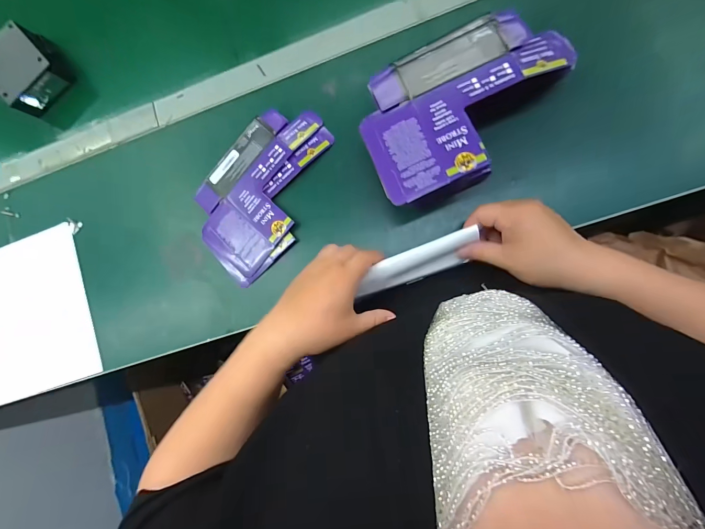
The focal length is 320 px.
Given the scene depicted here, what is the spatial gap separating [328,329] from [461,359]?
12.9 centimetres

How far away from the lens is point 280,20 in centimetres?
77.1

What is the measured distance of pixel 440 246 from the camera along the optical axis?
33.9cm

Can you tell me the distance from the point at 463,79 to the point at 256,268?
1.007 feet

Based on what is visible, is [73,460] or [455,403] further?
[73,460]

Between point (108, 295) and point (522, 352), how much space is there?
1.654ft

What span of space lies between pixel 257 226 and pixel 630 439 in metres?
0.38

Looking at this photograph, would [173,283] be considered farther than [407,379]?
Yes

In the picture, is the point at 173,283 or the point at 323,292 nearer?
the point at 323,292

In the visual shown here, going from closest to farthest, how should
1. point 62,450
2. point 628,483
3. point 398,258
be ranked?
1. point 628,483
2. point 398,258
3. point 62,450

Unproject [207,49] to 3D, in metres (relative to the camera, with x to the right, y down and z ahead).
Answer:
(-0.329, -0.486, 0.729)

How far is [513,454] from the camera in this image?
0.579 ft

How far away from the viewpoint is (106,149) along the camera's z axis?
44.6 centimetres

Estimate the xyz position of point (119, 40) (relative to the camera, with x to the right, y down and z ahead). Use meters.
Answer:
(-0.428, -0.411, 0.591)

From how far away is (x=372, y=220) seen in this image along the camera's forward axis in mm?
399

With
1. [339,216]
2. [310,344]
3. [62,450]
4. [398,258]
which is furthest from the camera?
[62,450]

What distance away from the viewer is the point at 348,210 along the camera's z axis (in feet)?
1.32

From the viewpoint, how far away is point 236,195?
1.334 feet

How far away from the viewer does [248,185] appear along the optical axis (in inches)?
15.97

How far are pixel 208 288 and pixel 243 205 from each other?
0.12 metres

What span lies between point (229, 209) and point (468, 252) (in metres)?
0.29

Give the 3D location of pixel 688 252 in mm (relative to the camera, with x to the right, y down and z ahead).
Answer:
(426, -14, 407)

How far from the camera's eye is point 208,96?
1.418 feet
